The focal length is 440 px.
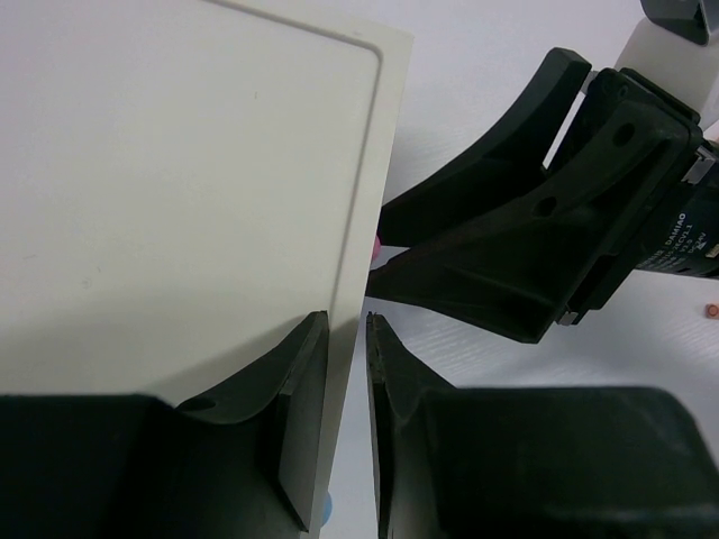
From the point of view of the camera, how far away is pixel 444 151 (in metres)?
0.332

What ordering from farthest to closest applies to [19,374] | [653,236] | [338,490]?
[338,490] → [653,236] → [19,374]

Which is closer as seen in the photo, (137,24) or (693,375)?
(137,24)

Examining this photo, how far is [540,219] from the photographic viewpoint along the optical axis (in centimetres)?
15.8

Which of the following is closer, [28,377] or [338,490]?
[28,377]

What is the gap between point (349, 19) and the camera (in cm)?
15.6

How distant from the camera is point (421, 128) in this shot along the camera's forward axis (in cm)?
32.9

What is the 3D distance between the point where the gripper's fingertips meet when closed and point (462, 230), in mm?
62

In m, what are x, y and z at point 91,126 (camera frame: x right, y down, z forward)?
(-0.087, -0.046, 0.139)

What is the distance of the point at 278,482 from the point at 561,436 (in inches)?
1.91

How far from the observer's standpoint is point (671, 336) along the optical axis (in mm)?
356

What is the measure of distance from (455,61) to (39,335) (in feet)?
1.062

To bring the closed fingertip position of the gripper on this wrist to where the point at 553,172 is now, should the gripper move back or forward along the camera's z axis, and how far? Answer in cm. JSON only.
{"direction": "forward", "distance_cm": 4.4}

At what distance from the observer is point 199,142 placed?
0.144m

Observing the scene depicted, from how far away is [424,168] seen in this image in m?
0.327

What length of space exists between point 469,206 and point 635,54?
0.292ft

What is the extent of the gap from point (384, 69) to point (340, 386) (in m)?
0.113

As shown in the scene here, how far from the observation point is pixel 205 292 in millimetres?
141

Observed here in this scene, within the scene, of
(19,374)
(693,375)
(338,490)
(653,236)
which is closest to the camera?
(19,374)

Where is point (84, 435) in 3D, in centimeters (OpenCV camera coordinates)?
(-2.0, 1.2, 3.2)

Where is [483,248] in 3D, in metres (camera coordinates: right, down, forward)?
(0.047, -0.008, 0.174)

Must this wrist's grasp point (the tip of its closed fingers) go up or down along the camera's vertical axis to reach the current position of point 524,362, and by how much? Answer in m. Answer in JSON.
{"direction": "down", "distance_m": 0.051}

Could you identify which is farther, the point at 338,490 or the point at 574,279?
the point at 338,490

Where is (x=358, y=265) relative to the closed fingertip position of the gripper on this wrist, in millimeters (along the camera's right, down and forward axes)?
(5, -20, 2)

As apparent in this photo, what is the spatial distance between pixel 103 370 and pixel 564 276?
16.5 cm

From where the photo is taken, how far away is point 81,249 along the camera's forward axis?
0.444ft
